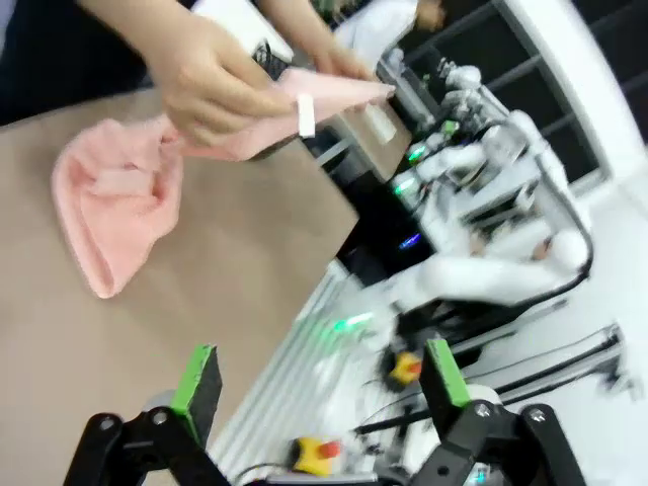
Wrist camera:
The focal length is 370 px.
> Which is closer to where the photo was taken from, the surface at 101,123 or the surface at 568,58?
the surface at 101,123
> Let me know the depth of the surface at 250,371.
60.3 centimeters
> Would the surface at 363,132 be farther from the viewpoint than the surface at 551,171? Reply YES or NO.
YES
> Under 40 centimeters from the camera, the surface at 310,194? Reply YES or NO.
NO
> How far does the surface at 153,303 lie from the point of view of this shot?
52.4 centimeters
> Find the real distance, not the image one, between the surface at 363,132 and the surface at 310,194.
112.3 centimeters
